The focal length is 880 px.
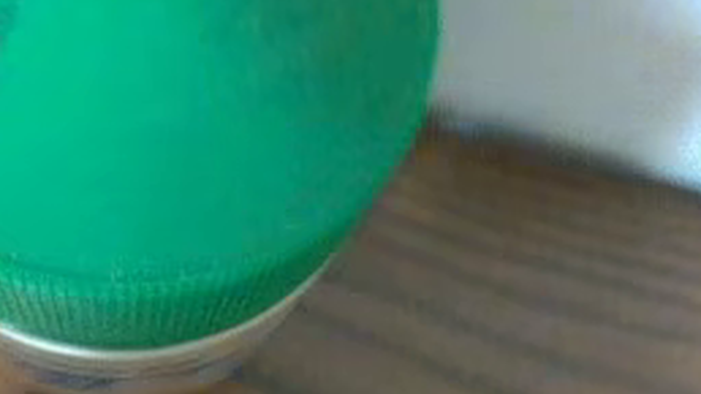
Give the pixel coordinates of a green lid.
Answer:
(112,33)

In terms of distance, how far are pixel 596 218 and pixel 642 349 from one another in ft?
0.090

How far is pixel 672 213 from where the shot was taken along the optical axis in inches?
7.71

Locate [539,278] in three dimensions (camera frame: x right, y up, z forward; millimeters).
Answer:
(36, -17, 184)

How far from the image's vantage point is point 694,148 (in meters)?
0.190

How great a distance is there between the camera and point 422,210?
0.599 ft

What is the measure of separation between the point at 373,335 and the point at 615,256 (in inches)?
2.10

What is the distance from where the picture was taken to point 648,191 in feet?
0.644

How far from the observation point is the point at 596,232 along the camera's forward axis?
0.190 metres

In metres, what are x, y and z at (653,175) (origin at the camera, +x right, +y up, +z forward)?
(0.062, 0.004, 0.198)

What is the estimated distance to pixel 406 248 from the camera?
17.9 centimetres

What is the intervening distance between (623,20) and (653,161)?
0.143 ft

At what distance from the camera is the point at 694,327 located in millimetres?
188

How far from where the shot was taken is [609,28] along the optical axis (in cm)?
16.5
